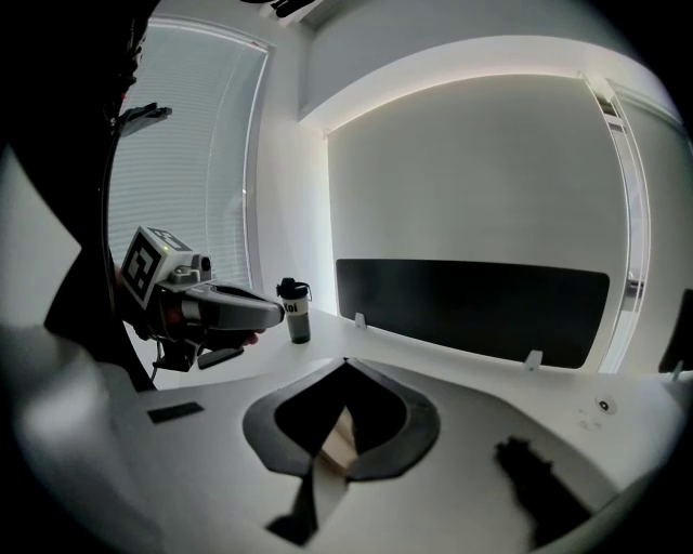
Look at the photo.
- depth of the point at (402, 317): 0.481 m.
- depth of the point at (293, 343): 0.512 m.
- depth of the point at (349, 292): 0.608 m.
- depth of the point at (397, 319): 0.493 m.
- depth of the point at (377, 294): 0.527 m.
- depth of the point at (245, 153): 0.553 m.
